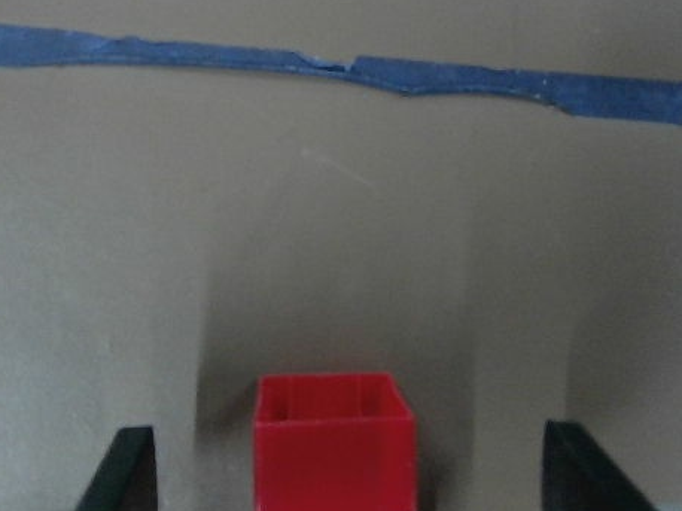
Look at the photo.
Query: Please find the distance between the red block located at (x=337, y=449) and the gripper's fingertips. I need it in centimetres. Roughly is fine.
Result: 3 centimetres.
